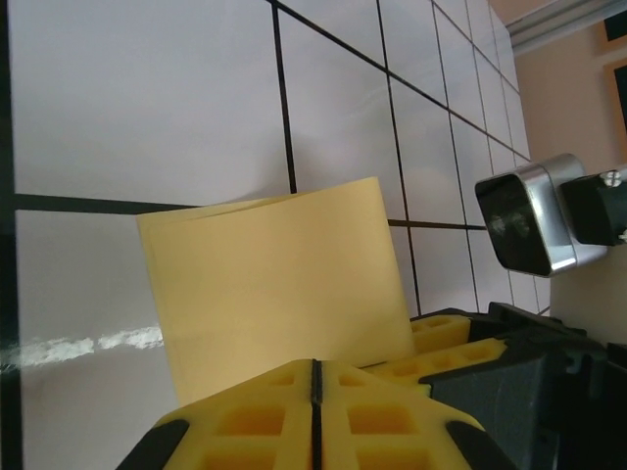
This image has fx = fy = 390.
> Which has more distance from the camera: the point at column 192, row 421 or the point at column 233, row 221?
the point at column 233, row 221
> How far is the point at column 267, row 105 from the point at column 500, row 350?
roughly 12.8 centimeters
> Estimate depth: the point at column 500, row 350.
roughly 12.7 centimeters
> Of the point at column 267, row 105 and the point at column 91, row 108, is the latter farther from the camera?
no
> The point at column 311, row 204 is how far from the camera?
roughly 15.0 centimeters
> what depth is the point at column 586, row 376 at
roughly 12.0 centimeters
